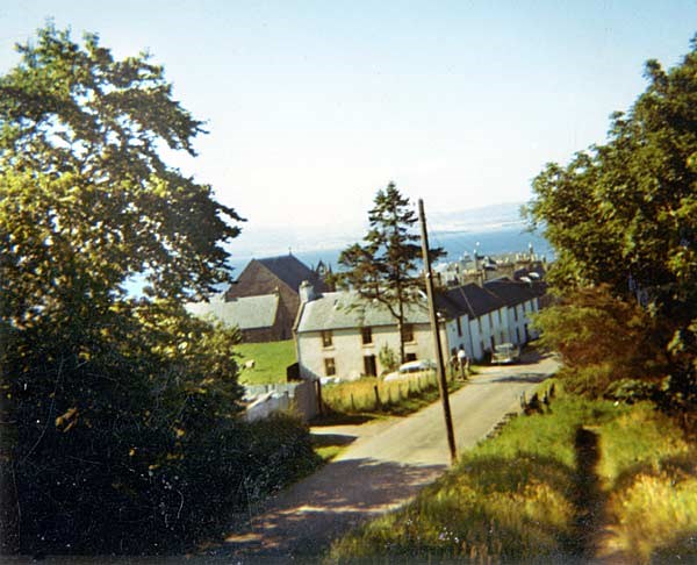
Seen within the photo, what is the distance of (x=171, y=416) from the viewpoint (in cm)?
1019

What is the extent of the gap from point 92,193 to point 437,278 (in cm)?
2512

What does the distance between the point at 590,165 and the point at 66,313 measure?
1443cm

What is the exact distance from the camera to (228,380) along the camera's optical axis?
1216 centimetres

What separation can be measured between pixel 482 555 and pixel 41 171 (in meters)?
12.5

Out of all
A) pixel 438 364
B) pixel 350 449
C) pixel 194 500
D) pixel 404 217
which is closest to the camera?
pixel 194 500

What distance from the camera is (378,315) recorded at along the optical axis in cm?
3238

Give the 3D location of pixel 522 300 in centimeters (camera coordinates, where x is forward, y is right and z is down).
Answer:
(4397, 1477, 153)

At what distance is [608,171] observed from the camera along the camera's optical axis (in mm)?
13695

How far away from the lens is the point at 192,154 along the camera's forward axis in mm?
13867

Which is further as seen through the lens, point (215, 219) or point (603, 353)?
point (603, 353)

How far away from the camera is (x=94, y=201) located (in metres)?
11.5

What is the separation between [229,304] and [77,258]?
1998 cm

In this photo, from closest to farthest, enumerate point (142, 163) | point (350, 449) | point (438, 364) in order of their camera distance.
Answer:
point (142, 163)
point (438, 364)
point (350, 449)

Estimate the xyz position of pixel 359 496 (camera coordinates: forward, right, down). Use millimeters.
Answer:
(13273, 283, 5504)

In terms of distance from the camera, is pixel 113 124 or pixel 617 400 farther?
pixel 617 400

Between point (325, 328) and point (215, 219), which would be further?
point (325, 328)

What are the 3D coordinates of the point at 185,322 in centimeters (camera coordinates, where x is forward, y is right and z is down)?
(1199, -379, 93)

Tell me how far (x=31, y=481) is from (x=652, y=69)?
58.7ft

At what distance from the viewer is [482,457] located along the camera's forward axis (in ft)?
45.9

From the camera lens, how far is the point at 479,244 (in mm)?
23188

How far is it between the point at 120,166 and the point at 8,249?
12.4 feet

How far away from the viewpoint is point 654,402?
1526 centimetres
